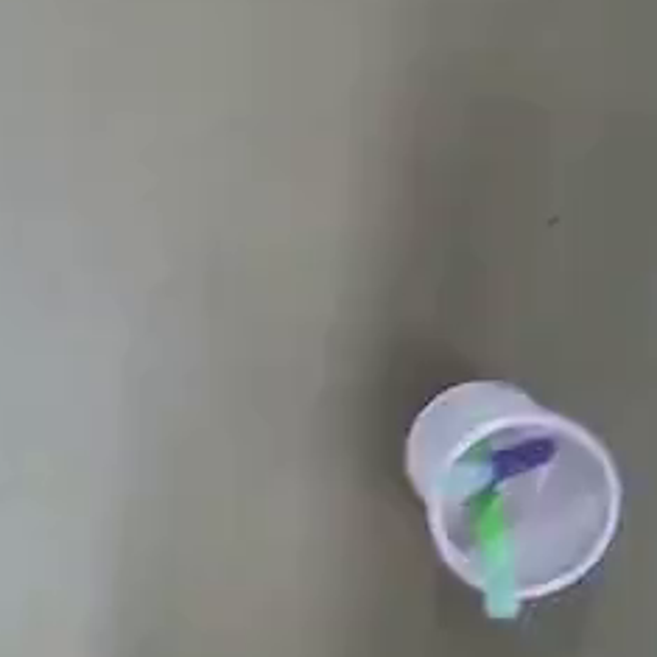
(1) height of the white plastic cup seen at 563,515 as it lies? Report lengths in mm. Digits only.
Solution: 93
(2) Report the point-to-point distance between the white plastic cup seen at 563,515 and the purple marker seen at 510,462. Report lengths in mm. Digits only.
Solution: 39
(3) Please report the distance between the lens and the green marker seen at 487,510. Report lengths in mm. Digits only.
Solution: 537
